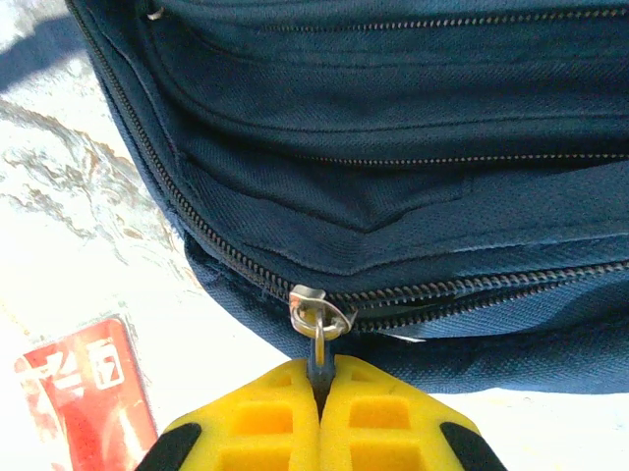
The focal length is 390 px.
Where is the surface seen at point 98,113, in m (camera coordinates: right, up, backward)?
(-0.133, 0.075, -0.233)

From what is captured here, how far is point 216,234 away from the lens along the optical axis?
10.6 centimetres

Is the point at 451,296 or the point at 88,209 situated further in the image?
the point at 88,209

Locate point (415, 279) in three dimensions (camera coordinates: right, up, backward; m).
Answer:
(0.025, -0.011, -0.095)

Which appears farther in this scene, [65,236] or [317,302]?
[65,236]

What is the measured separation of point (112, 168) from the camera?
23.0cm

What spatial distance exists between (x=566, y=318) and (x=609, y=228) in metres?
0.030

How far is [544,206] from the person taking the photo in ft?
0.325

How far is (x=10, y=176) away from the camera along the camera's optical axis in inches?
9.97

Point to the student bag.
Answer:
[413, 147]

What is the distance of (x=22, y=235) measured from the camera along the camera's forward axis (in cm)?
24.9

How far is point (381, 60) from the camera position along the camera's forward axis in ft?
0.415

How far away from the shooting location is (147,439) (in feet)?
0.718

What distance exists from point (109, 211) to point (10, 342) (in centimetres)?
11.7

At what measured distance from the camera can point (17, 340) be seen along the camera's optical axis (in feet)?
0.818

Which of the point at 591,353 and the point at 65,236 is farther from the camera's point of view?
the point at 65,236

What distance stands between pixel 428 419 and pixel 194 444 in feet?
0.125

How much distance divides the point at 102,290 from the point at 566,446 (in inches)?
9.91
